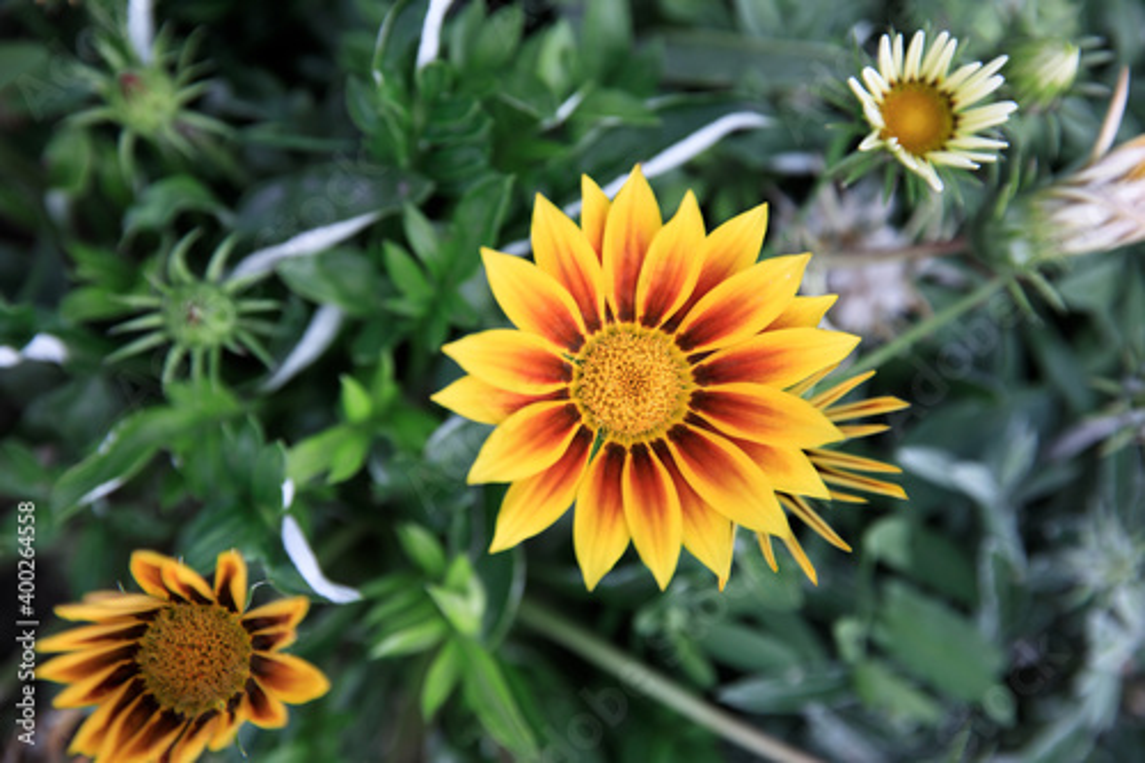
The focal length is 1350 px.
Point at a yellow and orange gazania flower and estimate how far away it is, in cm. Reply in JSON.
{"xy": [649, 383], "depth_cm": 23.9}
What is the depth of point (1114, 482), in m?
0.341
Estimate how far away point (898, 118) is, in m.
0.242
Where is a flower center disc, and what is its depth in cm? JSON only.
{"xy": [633, 381], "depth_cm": 24.0}
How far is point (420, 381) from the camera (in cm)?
30.2
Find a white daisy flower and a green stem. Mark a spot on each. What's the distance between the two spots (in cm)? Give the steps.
White daisy flower: at (930, 106), depth ~ 24.4 cm
Green stem: at (656, 683), depth ~ 29.9 cm
Gap in the image plane ~ 12.5 cm
Depth gap = 29.9 - 24.4 = 5.5 cm
Distance = sqrt(gap in the image plane**2 + depth gap**2) = sqrt(12.5**2 + 5.5**2) = 13.7 cm
